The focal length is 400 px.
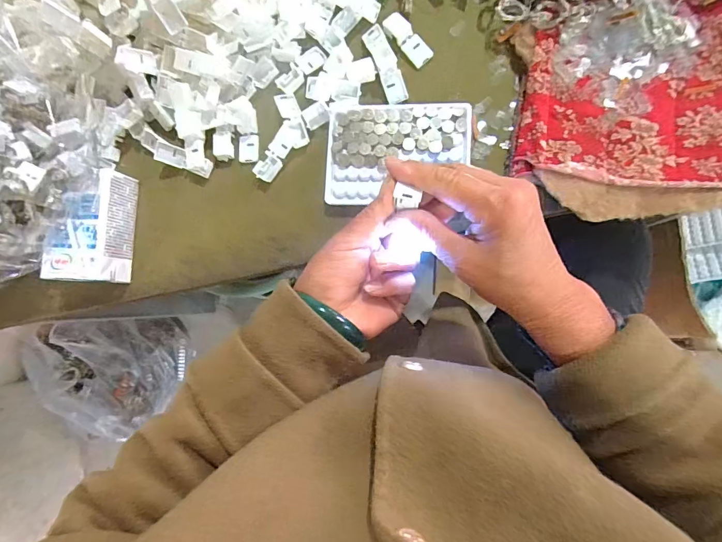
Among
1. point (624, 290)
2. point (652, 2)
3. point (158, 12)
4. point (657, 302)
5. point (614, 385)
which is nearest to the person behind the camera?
point (614, 385)

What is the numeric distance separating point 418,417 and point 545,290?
11.7cm

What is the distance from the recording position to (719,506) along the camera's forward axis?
0.219 meters

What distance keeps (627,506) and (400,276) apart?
0.175 meters

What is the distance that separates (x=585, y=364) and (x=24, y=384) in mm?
1300

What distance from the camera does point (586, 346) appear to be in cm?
24.7

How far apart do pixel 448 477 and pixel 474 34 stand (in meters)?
0.374

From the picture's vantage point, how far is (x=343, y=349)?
0.875 ft

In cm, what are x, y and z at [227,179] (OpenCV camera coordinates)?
(-13.5, -9.3, 40.4)

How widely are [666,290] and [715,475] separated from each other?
2.204 ft

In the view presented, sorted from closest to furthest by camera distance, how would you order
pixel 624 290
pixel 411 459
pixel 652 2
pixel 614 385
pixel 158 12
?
pixel 411 459, pixel 614 385, pixel 652 2, pixel 158 12, pixel 624 290

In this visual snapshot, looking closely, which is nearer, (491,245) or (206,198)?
(491,245)

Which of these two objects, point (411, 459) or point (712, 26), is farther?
point (712, 26)

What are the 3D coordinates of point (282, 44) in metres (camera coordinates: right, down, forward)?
(-0.075, -0.216, 0.382)

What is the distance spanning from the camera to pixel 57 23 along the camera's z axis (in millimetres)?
347

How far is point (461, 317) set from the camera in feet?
1.430

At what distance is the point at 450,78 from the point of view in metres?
0.376

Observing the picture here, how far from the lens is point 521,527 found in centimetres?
17.1

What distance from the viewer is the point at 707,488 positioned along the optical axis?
0.222m

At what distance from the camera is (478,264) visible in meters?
0.257

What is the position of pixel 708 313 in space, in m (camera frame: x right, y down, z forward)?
(0.613, 0.075, 0.707)

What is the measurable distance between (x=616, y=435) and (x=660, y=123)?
0.250m
